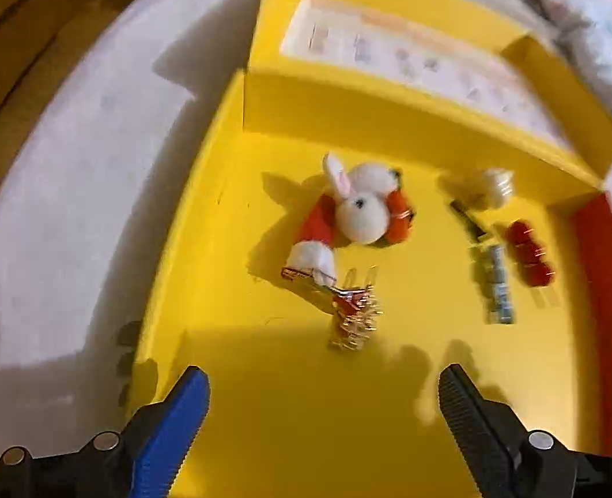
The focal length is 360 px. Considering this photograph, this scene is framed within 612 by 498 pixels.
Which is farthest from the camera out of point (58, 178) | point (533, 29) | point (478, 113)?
point (533, 29)

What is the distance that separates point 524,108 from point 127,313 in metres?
0.361

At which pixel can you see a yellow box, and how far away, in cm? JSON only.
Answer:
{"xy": [293, 455], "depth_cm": 15.9}

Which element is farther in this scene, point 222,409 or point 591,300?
point 591,300

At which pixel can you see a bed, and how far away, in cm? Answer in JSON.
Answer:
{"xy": [45, 258], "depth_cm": 18.2}

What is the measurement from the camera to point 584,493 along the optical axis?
49mm

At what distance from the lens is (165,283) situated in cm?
14.0

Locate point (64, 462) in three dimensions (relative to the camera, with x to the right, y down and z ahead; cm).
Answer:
(-5.9, 5.0, 6.0)

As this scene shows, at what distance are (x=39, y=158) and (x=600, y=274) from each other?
0.482 metres

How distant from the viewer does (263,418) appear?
0.166 m

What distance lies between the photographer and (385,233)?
0.209 m

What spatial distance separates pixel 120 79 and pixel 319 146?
0.608 ft

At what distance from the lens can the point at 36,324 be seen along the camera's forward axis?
16.4 cm

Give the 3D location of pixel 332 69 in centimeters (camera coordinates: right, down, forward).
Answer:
(1.8, -12.5, 22.5)

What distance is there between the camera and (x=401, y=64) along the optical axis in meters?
0.254

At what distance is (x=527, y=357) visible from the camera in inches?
7.98

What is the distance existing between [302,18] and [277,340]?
27.5cm

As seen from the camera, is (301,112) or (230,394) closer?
(230,394)

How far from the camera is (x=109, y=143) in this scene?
0.728ft
